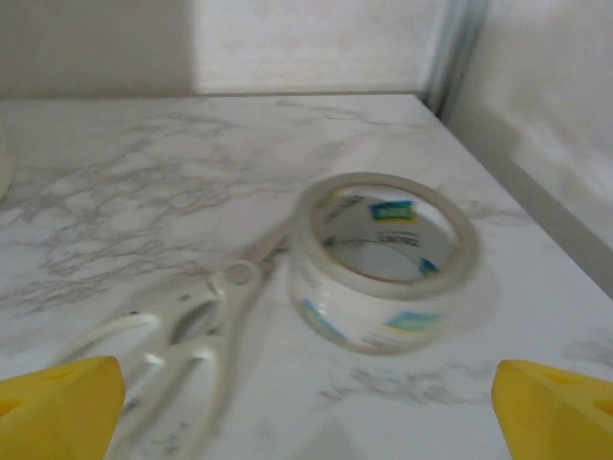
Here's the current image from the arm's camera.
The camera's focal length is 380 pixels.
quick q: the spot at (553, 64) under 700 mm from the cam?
Yes
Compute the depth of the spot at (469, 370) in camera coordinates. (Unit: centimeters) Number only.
19.7
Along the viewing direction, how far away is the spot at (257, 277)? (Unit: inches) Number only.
8.8
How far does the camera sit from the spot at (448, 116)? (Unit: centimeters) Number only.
47.4
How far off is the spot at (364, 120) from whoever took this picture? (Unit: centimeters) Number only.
40.1
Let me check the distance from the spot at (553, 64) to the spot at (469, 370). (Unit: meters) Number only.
0.290
